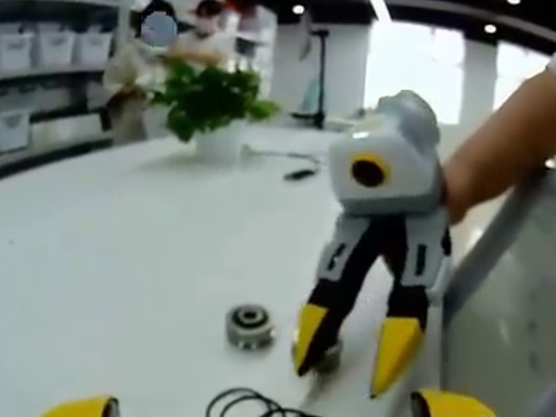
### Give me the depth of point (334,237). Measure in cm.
25.7 cm.

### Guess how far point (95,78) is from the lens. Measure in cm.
244.0 cm.

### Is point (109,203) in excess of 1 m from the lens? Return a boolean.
False

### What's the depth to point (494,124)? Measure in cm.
28.0 cm.

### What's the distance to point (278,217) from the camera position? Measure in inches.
21.3 in.

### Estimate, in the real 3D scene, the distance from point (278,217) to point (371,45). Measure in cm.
493.9 cm.

